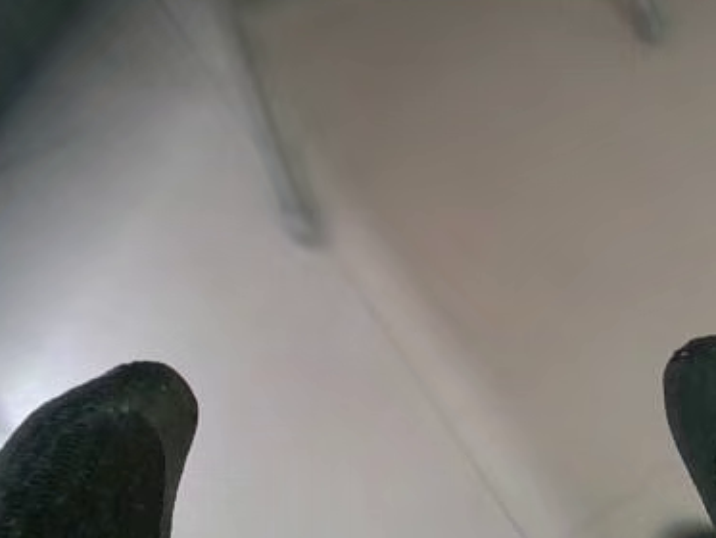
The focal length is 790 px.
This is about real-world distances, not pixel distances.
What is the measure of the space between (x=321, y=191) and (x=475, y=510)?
14.43 inches

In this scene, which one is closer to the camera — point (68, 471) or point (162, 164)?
point (68, 471)

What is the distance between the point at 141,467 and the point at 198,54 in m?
0.881

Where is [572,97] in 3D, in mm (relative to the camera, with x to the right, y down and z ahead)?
(242, -194, 883)

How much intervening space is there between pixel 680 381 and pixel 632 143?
32.64 inches

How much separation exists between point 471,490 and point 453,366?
125 mm

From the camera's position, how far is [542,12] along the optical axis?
36.19 inches

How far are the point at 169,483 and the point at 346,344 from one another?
70.3 cm

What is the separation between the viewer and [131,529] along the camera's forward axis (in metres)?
0.078

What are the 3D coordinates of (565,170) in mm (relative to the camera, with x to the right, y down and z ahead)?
(227, -108, 857)

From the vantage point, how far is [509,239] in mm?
834

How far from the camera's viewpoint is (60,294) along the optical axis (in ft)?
2.682

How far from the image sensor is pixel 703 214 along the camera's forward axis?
837 millimetres

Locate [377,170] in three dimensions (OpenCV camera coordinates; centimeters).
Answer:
(2.1, -10.7, 85.8)

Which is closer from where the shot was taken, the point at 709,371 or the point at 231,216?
the point at 709,371

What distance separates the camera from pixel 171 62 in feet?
2.965

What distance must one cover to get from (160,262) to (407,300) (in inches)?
10.32

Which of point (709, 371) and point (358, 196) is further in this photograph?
point (358, 196)

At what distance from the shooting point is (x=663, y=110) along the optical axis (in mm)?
877

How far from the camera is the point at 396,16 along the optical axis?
0.918 m

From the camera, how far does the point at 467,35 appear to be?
35.75 inches
